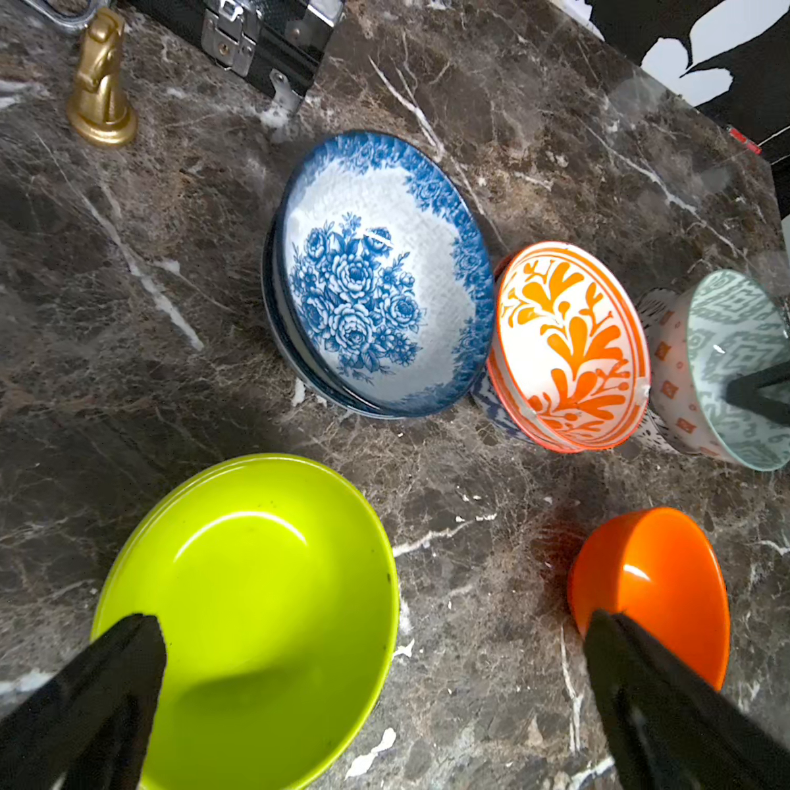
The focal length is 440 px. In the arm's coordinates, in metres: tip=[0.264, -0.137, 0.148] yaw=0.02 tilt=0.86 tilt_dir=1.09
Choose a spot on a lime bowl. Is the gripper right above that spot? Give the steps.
Lime bowl: pixel (255, 561)
Spot straight below the gripper: (240, 567)
Error right in the image ≈ 0.006 m
Error up in the image ≈ 0.002 m
Image right, in the arm's axes = (cos(yaw), sin(yaw)) = (cos(0.02), sin(0.02)) = (1.000, 0.020)
Image up, in the arm's axes = (-sin(yaw), cos(yaw)) = (-0.020, 1.000)
Move = error right × image right + error up × image up = 0.006 × (1.000, 0.020) + 0.002 × (-0.020, 1.000) = (0.006, 0.002) m
Target = tip + move = (0.264, -0.137) + (0.006, 0.002) = (0.270, -0.135) m
Distance to move = √(0.006² + 0.002²) = 0.006 m
Lined up (within 0.02 m)? 0.006 < 0.02, so yes
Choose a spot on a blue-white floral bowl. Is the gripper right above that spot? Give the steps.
Blue-white floral bowl: pixel (382, 261)
Spot straight below the gripper: (240, 567)
Error right in the image ≈ 0.059 m
Error up in the image ≈ 0.145 m
Image right, in the arm's axes = (cos(yaw), sin(yaw)) = (cos(0.02), sin(0.02)) = (1.000, 0.020)
Image up, in the arm's axes = (-sin(yaw), cos(yaw)) = (-0.020, 1.000)
Move = error right × image right + error up × image up = 0.059 × (1.000, 0.020) + 0.145 × (-0.020, 1.000) = (0.056, 0.146) m
Target = tip + move = (0.264, -0.137) + (0.056, 0.146) = (0.320, 0.009) m
Distance to move = √(0.056² + 0.146²) = 0.156 m
Lined up (within 0.02 m)? 0.156 ≥ 0.02, so no
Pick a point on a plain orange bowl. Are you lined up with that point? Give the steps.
Plain orange bowl: pixel (646, 571)
Spot straight below the gripper: (240, 567)
Error right in the image ≈ 0.278 m
Error up in the image ≈ -0.019 m
Image right, in the arm's axes = (cos(yaw), sin(yaw)) = (cos(0.02), sin(0.02)) = (1.000, 0.020)
Image up, in the arm's axes = (-sin(yaw), cos(yaw)) = (-0.020, 1.000)
Move = error right × image right + error up × image up = 0.278 × (1.000, 0.020) + (-0.019) × (-0.020, 1.000) = (0.278, -0.013) m
Target = tip + move = (0.264, -0.137) + (0.278, -0.013) = (0.542, -0.150) m
Distance to move = √(0.278² + (-0.013)²) = 0.278 m
Lined up (within 0.02 m)? 0.278 ≥ 0.02, so no
